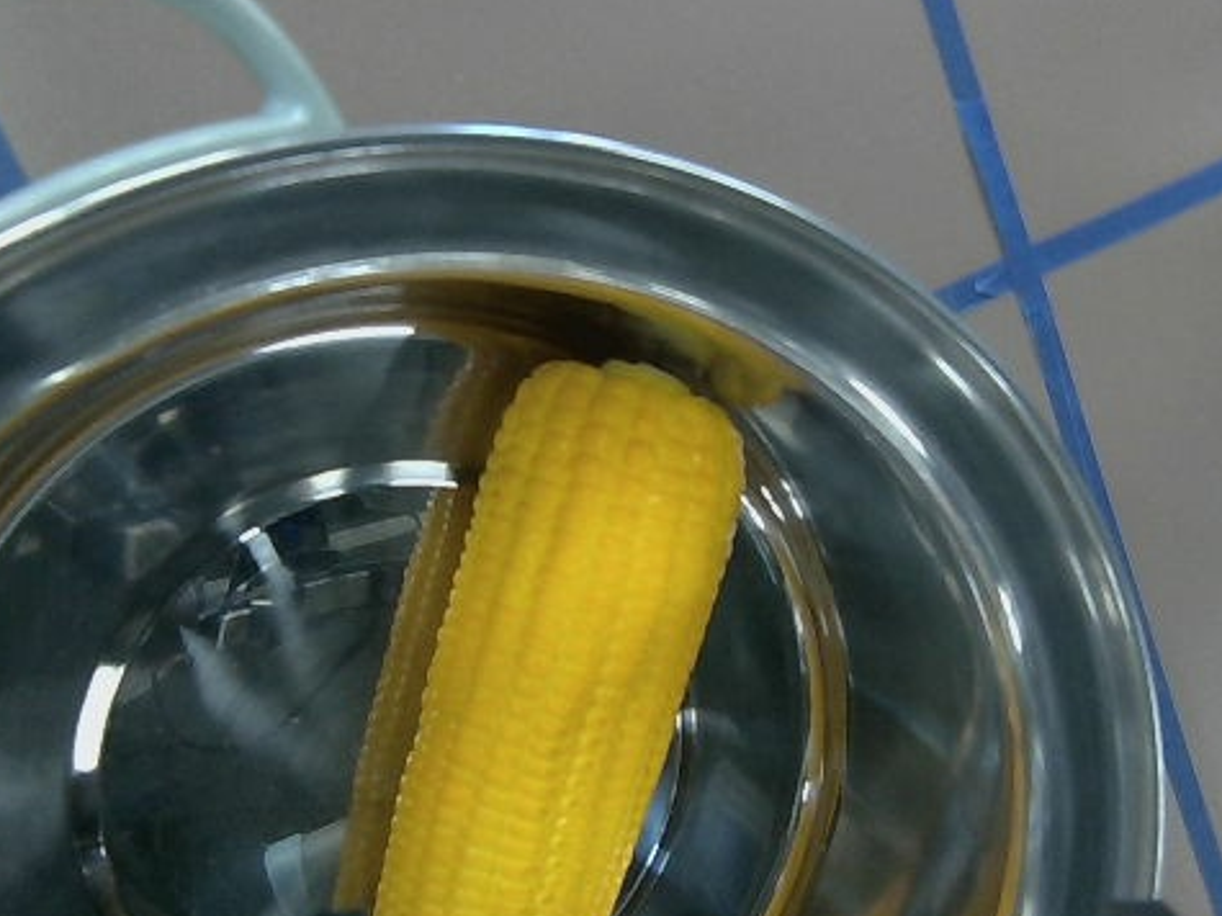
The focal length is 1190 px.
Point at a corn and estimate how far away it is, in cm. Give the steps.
Position in the image: (595, 551)
Endpoints: (421, 717), (654, 781)
Apparent size = √((654 − 421)² + (781 − 717)²) = 242 px
Actual size ≈ 4.6 cm
Depth = focal length × actual size / apparent size = 1190 × 4.6 / 242 = 22.6 cm
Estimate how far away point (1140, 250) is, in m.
0.361
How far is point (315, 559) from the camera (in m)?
0.269
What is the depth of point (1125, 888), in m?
0.215
